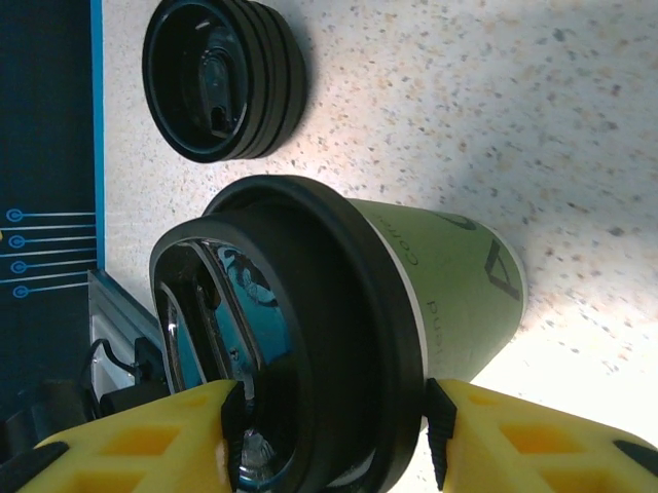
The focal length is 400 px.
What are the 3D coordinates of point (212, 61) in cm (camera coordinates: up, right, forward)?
(10.9, -6.8, 23.0)

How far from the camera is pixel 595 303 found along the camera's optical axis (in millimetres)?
145

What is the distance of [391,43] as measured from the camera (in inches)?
7.76

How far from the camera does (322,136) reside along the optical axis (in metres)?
0.236

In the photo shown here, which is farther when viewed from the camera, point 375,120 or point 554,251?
point 375,120

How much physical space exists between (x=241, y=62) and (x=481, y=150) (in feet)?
0.429

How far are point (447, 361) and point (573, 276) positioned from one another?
7.9 centimetres

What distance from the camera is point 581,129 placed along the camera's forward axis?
14.4cm

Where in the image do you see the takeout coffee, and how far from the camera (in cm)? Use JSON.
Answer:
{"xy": [339, 340], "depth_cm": 7.9}

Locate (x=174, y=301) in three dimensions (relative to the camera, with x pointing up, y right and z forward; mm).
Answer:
(-14, -43, 112)

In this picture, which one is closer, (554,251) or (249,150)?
(554,251)

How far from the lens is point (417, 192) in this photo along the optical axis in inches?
7.64

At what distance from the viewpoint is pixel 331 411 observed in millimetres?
76

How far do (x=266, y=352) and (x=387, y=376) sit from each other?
0.089 feet

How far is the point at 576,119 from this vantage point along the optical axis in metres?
0.145

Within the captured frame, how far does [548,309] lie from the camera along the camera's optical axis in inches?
6.18

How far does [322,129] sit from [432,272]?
15.4 cm

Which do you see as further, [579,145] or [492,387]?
[492,387]
